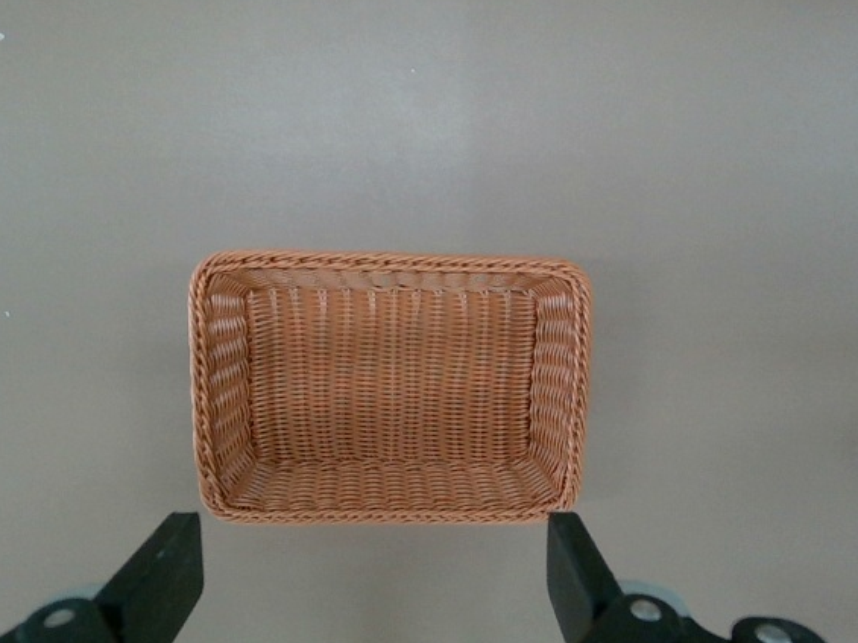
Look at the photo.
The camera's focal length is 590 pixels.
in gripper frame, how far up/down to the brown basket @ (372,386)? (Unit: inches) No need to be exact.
down by 2 inches
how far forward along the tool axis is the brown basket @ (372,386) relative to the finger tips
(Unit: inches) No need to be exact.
about 16 inches
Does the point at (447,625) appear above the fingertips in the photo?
no
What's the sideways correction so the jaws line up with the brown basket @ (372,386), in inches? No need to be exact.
left by 1 inch
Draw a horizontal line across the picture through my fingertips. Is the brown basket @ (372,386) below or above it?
above
